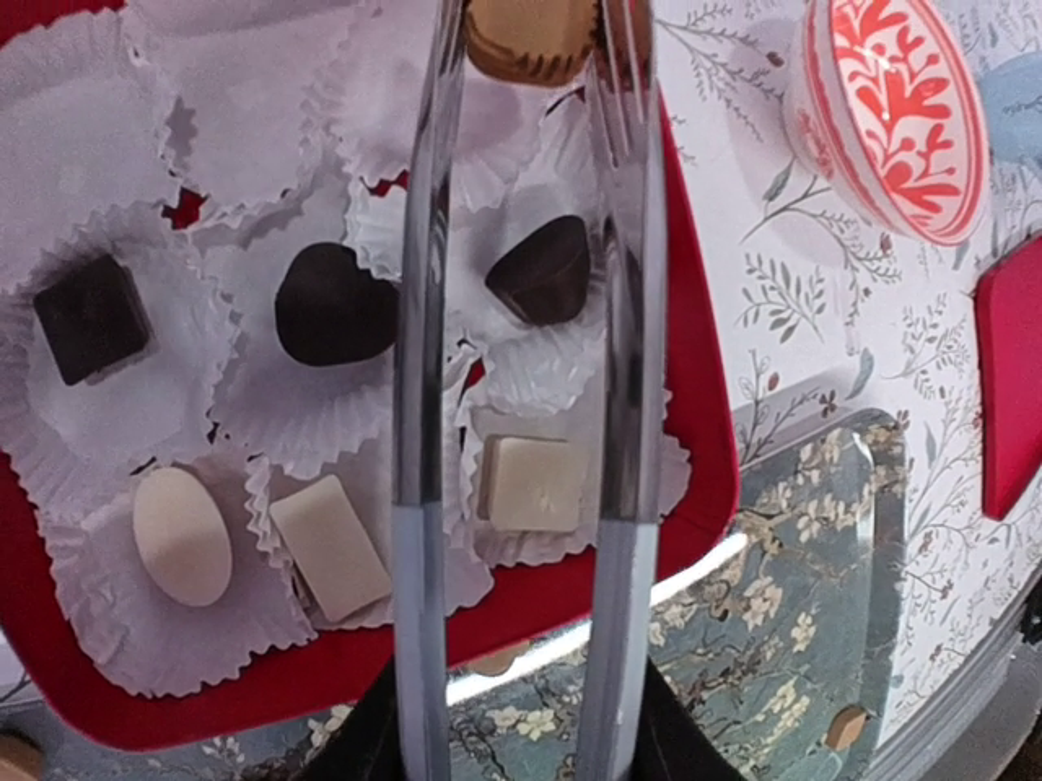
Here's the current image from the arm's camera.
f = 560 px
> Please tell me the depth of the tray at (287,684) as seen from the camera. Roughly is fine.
12 centimeters
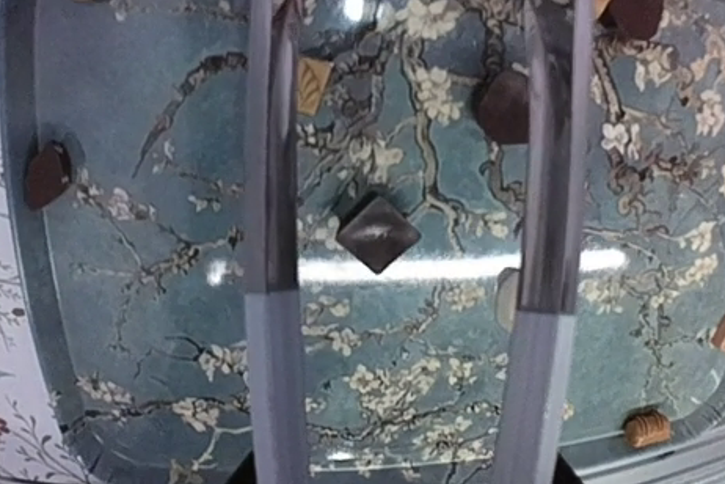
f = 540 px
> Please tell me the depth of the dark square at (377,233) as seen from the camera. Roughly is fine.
22 centimeters
